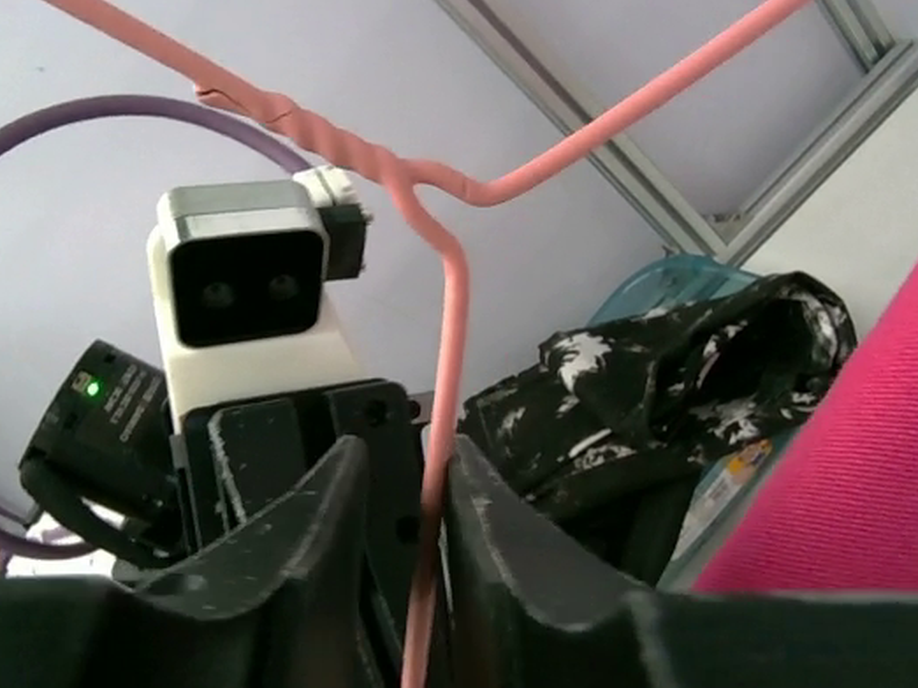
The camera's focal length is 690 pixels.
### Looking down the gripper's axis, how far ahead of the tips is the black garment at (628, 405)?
23.0 centimetres

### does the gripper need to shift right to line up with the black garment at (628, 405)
Yes

